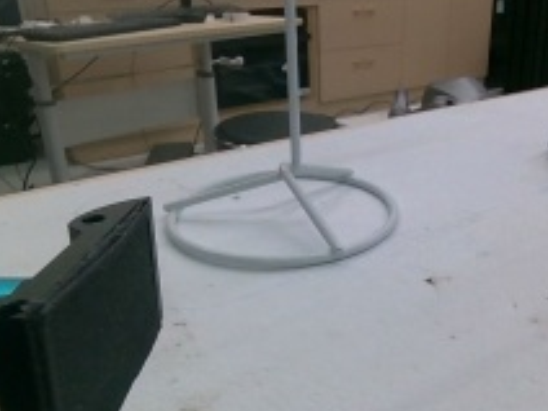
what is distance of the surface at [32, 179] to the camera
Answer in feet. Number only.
8.0

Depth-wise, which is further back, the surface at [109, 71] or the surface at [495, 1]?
surface at [495, 1]

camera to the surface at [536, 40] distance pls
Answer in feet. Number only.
7.0

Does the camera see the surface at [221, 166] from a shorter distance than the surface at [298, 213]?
no

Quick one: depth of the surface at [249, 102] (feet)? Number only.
7.8

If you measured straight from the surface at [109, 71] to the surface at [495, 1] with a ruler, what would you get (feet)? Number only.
7.2

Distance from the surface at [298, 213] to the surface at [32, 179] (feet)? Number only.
7.6

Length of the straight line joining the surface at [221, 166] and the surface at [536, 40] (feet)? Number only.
6.9

